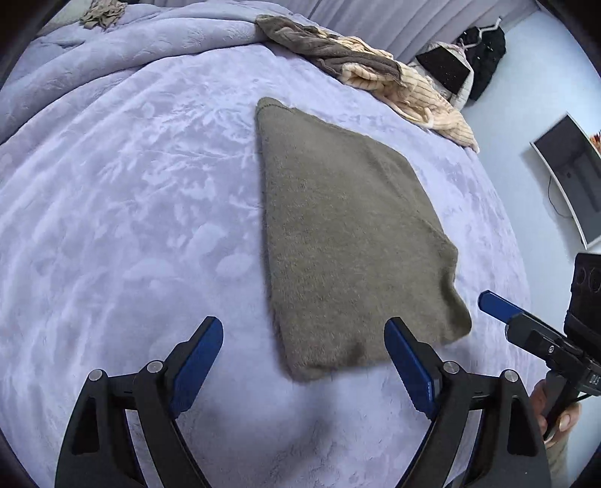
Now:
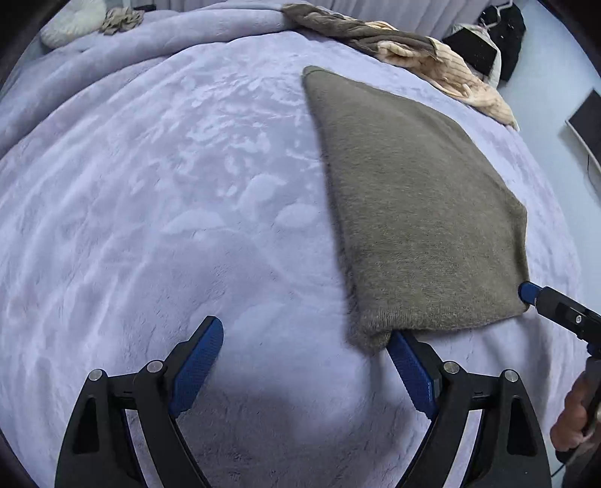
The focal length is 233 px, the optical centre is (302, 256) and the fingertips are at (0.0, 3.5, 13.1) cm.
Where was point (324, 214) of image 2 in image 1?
[257, 264]
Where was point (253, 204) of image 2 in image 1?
[198, 255]
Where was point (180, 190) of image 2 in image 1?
[137, 238]
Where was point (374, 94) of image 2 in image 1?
[325, 130]
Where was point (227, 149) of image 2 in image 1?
[177, 195]
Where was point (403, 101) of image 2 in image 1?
[353, 138]
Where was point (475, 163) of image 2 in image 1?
[412, 208]
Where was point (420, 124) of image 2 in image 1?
[361, 168]
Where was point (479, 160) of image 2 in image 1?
[418, 201]
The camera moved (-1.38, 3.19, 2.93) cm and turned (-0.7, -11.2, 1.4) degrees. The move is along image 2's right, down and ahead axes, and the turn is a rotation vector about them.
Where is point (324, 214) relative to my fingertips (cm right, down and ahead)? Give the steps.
Same point in image 1: (257, 264)
Lens distortion: small
Corrected for the turn = (257, 264) rotated by (0.7, 11.2, -1.4) degrees = (303, 262)
Shift in y = 262 - 214 = 48 px
Pixels from centre = 262 - 256 = 6 px
Depth = (focal length × move down - pixels from centre × move ahead) / shift = (233 × 3.19 - 6 × 2.93) / 48 = (743.27 - 17.58) / 48 = 725.69 / 48 = 15.1 cm
Right of the camera = (x - centre x) × depth / focal length = (324 - 302) × 15.1 / 233 = 1.4 cm
Down from the camera = (y - centre y) × depth / focal length = (214 - 256) × 15.1 / 233 = -2.7 cm
From the fingertips = (right, down, depth) - fingertips = (1.4, -2.7, 15.1) - (0.0, 3.5, 13.1) = (1.4, -6.2, 2.0) cm
Would closing now pinch that exact spot? no
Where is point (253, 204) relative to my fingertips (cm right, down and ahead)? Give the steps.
Same point in image 1: (198, 255)
Lens distortion: small
Corrected for the turn = (198, 255) rotated by (0.7, 11.2, -1.4) degrees = (249, 254)
Shift in y = 254 - 204 = 50 px
Pixels from centre = 254 - 256 = -2 px
Depth = (focal length × move down - pixels from centre × move ahead) / shift = (233 × 3.19 - (-2) × 2.93) / 50 = (743.27 - (-5.86)) / 50 = 749.13 / 50 = 15.0 cm
Right of the camera ≈ -3.2 cm
Down from the camera ≈ -3.5 cm
From the fingertips = (right, down, depth) - fingertips = (-3.2, -3.5, 15.0) - (0.0, 3.5, 13.1) = (-3.2, -7.0, 1.9) cm
Would closing now pinch that exact spot? no
